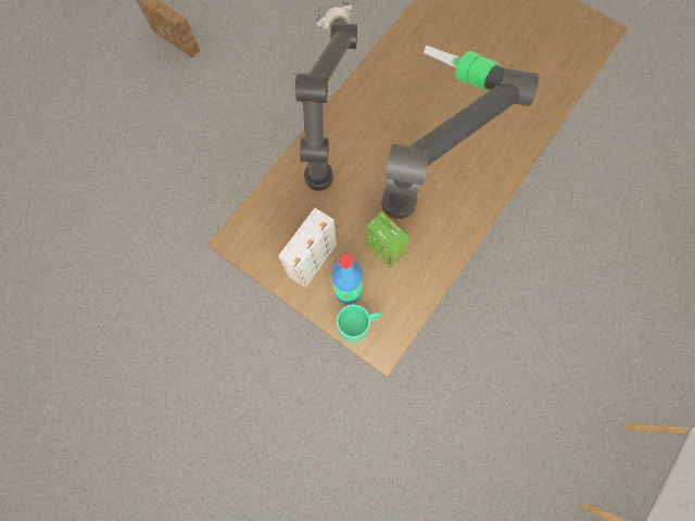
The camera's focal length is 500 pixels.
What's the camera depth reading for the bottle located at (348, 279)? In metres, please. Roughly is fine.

1.2 m

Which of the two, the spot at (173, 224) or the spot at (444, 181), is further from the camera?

the spot at (173, 224)

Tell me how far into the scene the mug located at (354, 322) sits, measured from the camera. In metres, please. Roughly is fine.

1.4 m

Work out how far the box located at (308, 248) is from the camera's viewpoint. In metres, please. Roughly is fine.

1.2 m

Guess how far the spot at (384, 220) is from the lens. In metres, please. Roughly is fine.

1.3 m

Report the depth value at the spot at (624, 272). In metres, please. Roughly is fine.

2.3 m

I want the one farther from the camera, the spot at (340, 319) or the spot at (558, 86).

the spot at (558, 86)

